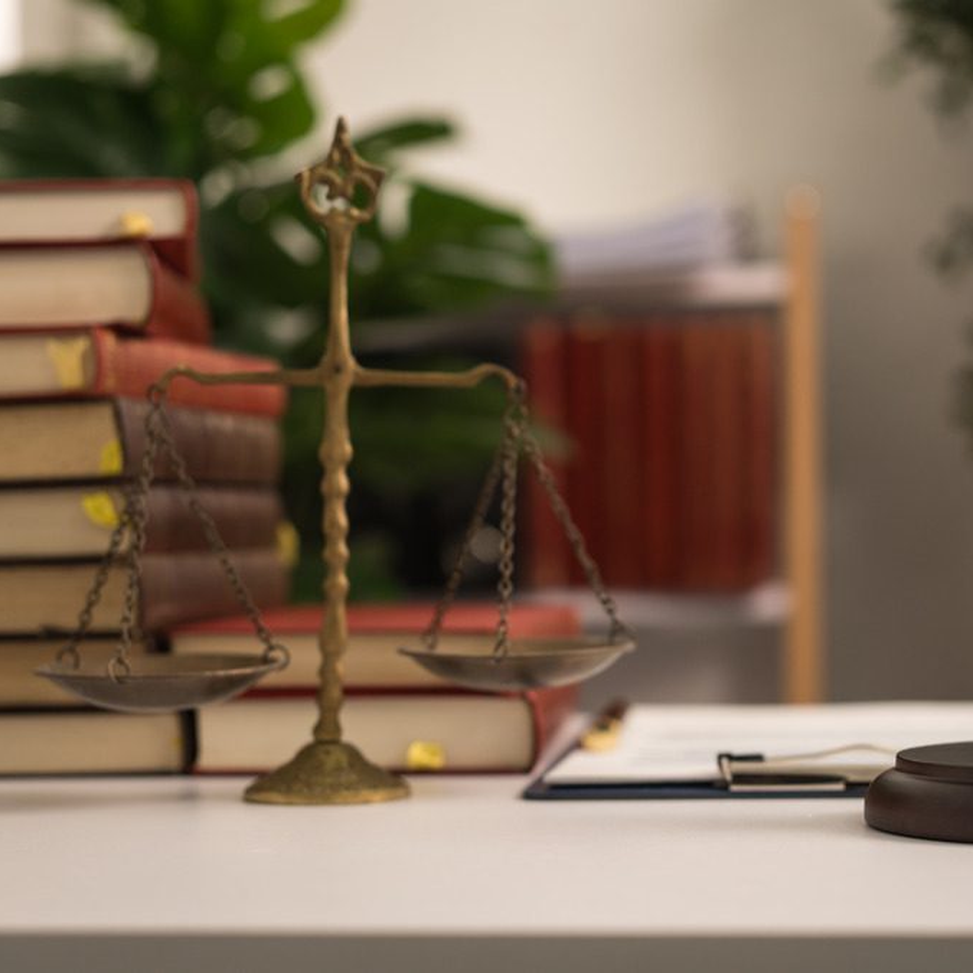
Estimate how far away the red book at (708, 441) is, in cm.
235.6
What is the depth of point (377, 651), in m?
1.302
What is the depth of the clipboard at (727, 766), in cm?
127.4
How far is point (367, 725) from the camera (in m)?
1.298
